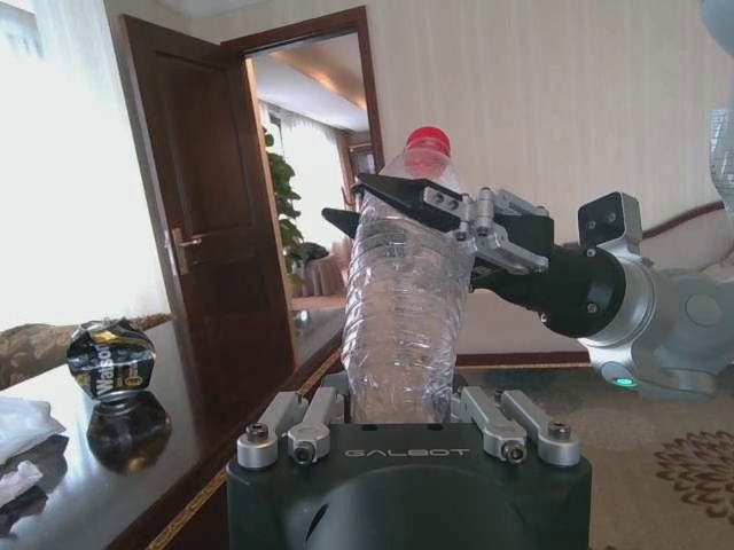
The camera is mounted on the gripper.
Does the dark shiny wrapper measure less than 50 mm from side to side?
no
